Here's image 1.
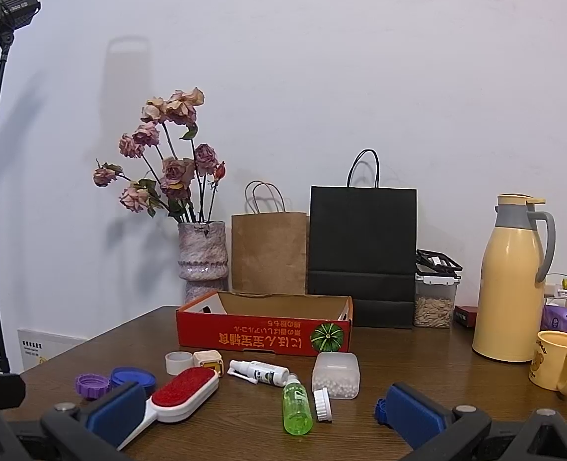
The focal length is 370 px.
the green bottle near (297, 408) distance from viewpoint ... 37 cm.
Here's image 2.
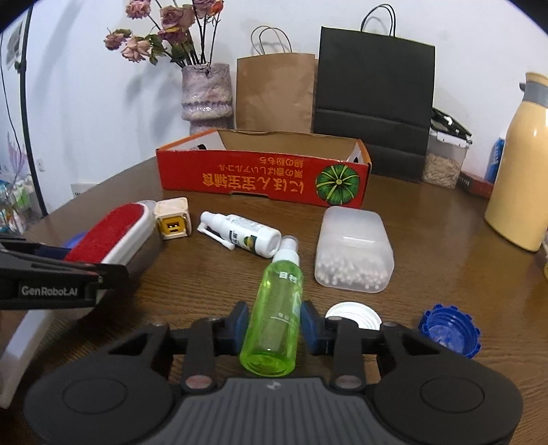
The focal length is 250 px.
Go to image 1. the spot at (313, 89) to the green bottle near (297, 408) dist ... 84 cm.
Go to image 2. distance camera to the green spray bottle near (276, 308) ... 13 cm.
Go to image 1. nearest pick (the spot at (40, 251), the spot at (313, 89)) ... The spot at (313, 89).
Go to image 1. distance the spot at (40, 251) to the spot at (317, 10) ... 124 cm.
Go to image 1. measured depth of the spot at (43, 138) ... 115 cm.
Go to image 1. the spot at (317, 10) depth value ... 96 cm.
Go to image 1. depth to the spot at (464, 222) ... 89 cm.
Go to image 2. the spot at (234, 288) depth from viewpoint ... 21 cm.
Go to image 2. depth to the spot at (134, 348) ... 7 cm.
